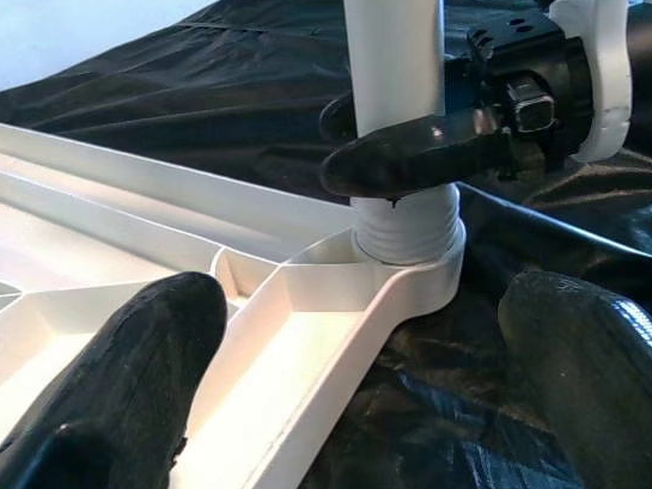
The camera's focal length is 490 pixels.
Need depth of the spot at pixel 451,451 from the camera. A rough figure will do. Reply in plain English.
It's about 0.18 m away.
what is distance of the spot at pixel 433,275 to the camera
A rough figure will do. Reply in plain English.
The camera is 0.21 m from the spot at pixel 433,275.
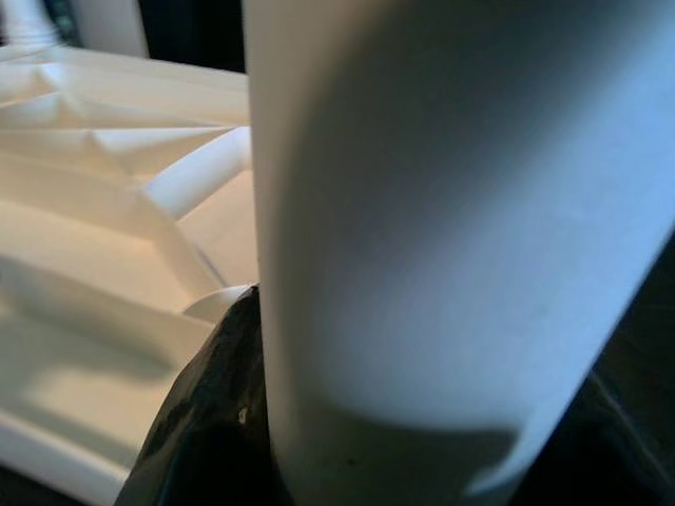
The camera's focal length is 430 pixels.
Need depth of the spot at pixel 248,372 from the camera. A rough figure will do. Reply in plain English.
It's about 0.06 m away.
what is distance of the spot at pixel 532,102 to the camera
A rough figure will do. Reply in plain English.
The camera is 0.04 m from the spot at pixel 532,102.
